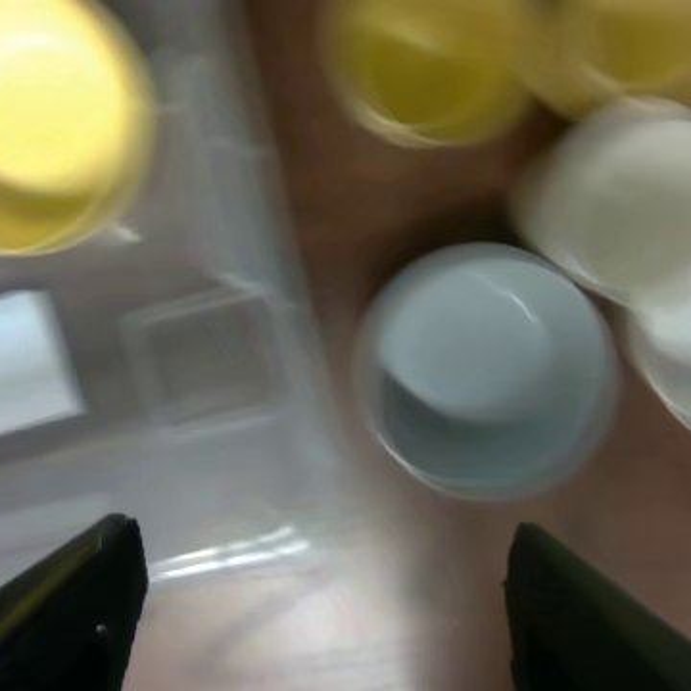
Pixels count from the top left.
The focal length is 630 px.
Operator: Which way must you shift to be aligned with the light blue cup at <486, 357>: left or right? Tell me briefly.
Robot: Going by the photo, right.
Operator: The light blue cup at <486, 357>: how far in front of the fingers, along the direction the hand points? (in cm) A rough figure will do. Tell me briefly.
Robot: 24 cm more.
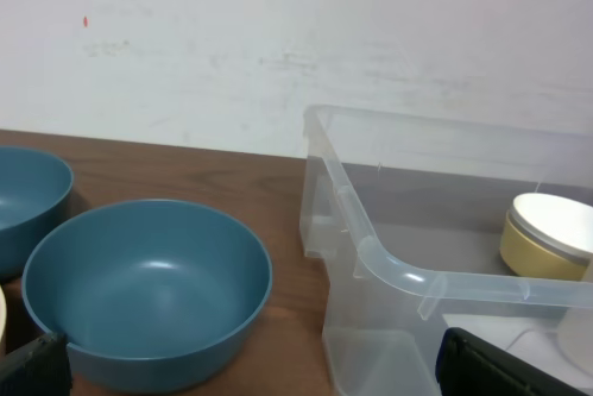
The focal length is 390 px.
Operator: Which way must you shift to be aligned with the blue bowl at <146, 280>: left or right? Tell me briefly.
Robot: Going by the photo, left.
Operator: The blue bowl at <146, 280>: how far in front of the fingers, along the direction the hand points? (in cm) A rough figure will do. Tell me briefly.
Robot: 21 cm more.
